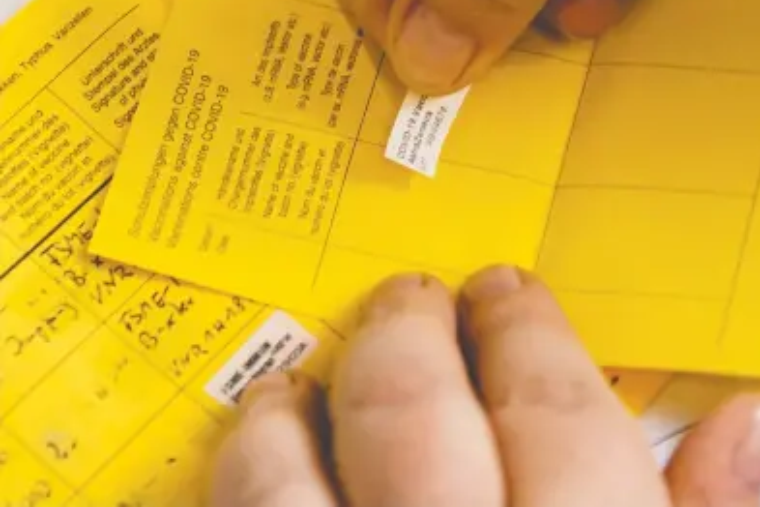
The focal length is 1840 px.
From where the picture was taken, the folded yellow booklet at pixel (563,144) is about 0.405 metres away.
The real-world distance between the folded yellow booklet at pixel (563,144) and the white sticker label at pixel (262,357) is approximately 0.081 metres.
From where the picture was taken, the spot at pixel (258,155) is about 0.407 metres away.
Relative to the camera, the white sticker label at pixel (262,357) sits at a depth of 0.398 metres.
The depth of the spot at pixel (163,386) is 0.394 metres.
The depth of the spot at pixel (385,18) is 0.412 metres.
The spot at pixel (215,347) appears at a camera distance of 0.398 metres.
